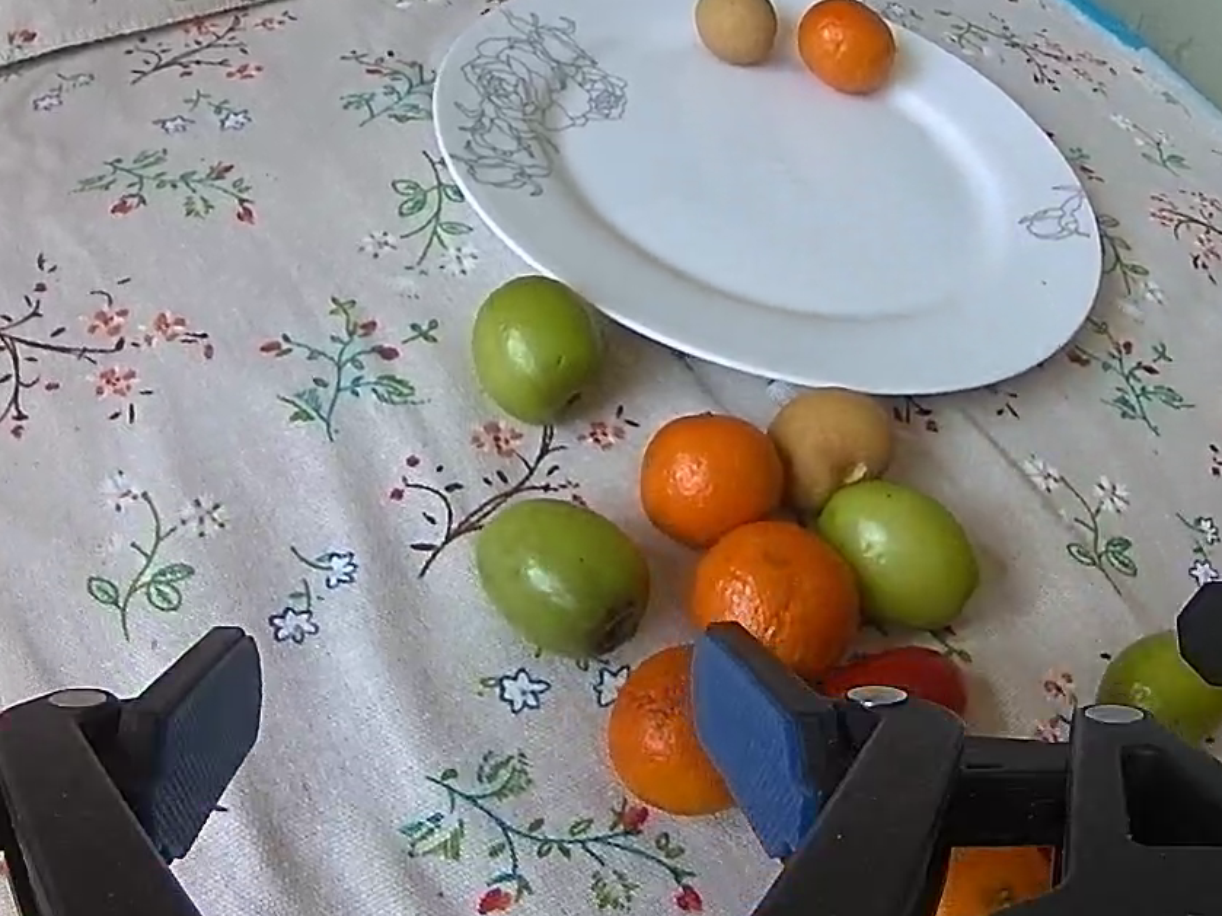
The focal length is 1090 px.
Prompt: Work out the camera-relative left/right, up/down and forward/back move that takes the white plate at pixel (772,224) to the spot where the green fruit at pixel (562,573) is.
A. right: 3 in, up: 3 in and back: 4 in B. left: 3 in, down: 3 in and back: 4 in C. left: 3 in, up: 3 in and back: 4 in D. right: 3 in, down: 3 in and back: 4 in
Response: B

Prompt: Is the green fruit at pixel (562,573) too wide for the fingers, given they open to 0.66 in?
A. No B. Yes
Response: B

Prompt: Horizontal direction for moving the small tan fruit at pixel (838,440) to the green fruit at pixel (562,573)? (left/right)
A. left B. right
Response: A

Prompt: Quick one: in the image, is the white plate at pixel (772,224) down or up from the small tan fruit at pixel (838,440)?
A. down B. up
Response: B

